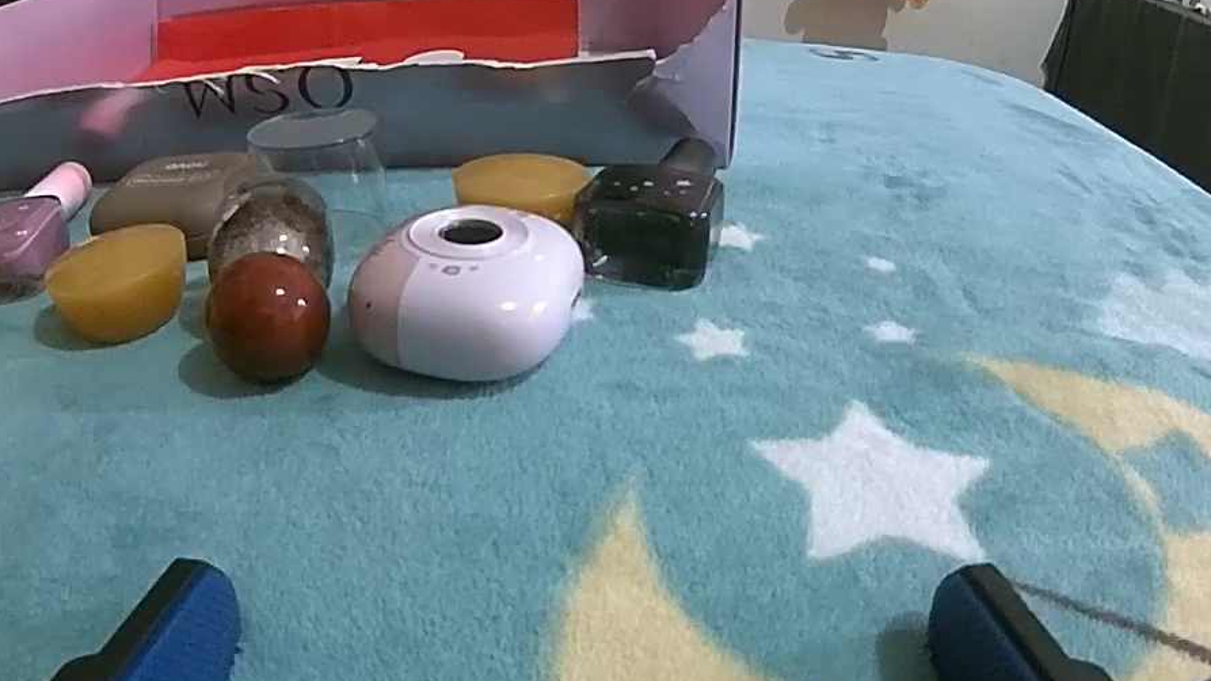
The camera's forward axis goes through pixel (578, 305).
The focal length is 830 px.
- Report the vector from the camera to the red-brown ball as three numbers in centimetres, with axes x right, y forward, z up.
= (-6.2, 15.4, 0.3)
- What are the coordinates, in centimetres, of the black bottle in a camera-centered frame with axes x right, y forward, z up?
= (1.6, 19.7, 2.7)
